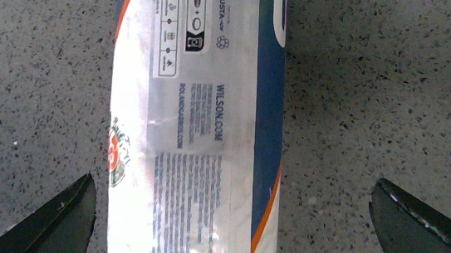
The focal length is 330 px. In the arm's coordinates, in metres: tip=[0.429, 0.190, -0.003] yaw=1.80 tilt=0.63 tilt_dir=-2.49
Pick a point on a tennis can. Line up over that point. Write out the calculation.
Tennis can: pixel (199, 116)
Where the gripper would land: (228, 183)
Error right in the picture ≈ -0.008 m
Error up in the picture ≈ 0.021 m
Picture right, in the arm's axes = (cos(yaw), sin(yaw)) = (cos(1.80), sin(1.80)) = (-0.227, 0.974)
Picture up, in the arm's axes = (-sin(yaw), cos(yaw)) = (-0.974, -0.227)
Move = error right × picture right + error up × picture up = -0.008 × (-0.227, 0.974) + 0.021 × (-0.974, -0.227) = (-0.019, -0.013) m
New position = tip + move = (0.429, 0.190) + (-0.019, -0.013) = (0.410, 0.177) m
Length of the move = √((-0.019)² + (-0.013)²) = 0.023 m
Already lined up (within 0.02 m)? 0.023 ≥ 0.02, so no
